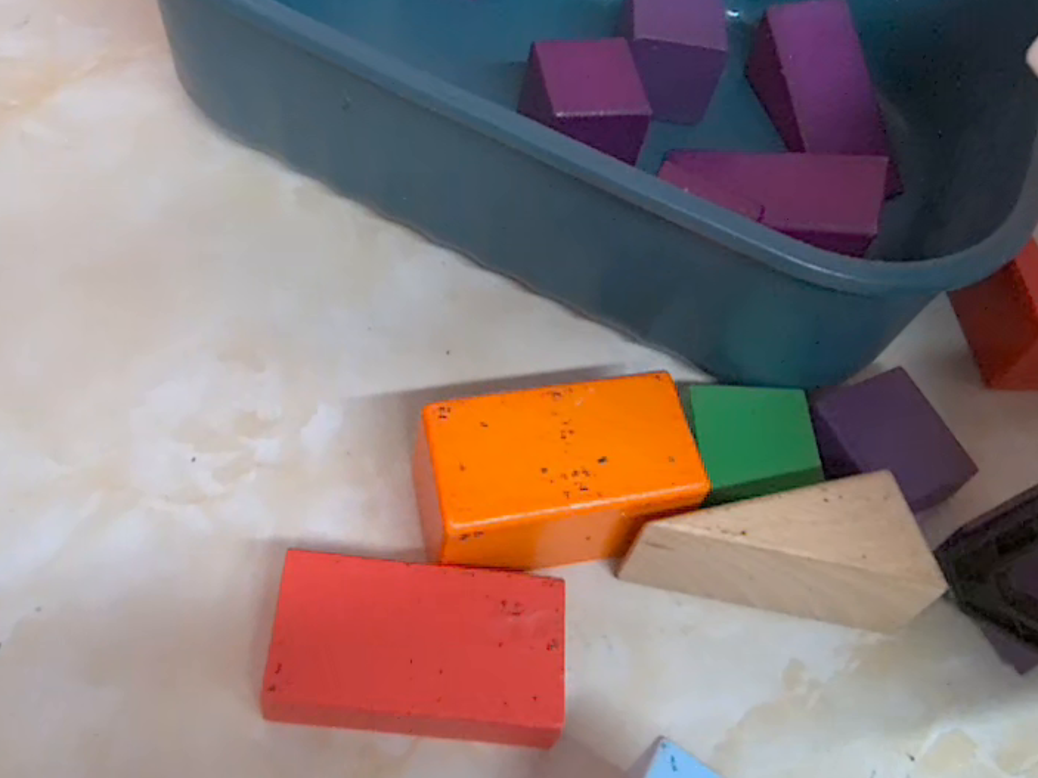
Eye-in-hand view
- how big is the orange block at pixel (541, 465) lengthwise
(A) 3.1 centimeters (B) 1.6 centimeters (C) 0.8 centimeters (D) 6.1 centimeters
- (D)
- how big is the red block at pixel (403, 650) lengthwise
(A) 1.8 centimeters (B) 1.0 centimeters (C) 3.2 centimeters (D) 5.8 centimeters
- (D)
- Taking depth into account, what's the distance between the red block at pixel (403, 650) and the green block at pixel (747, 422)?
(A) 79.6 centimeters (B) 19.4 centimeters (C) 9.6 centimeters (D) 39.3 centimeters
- (C)
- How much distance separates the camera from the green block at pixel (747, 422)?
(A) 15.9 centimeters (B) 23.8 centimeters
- (B)
